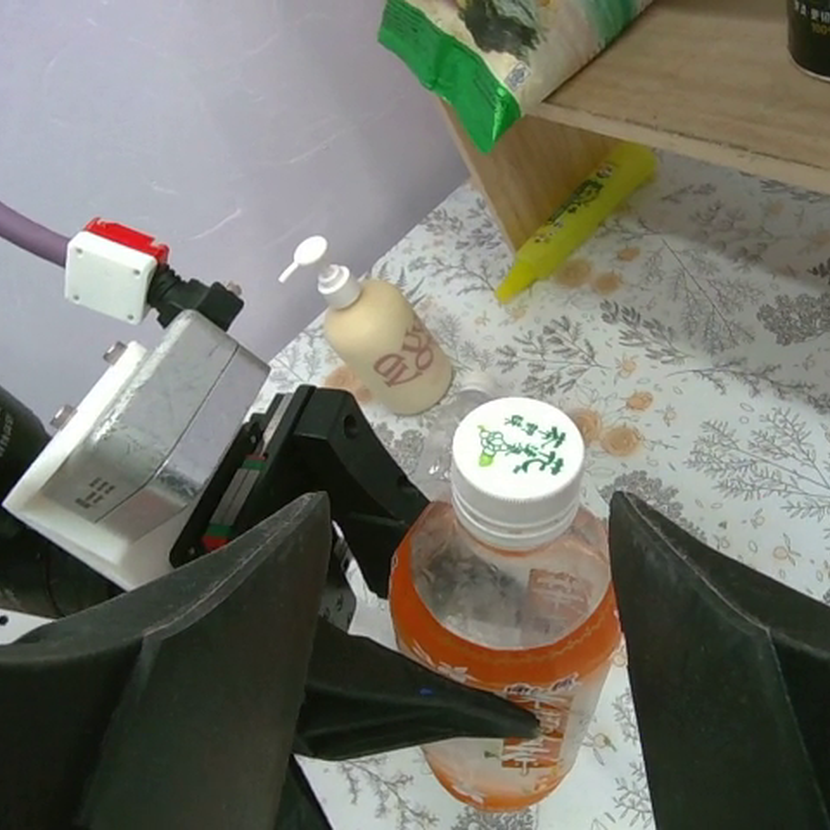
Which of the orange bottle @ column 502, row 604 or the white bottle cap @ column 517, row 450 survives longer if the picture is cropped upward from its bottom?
The white bottle cap

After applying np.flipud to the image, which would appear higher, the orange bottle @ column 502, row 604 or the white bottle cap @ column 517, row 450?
The orange bottle

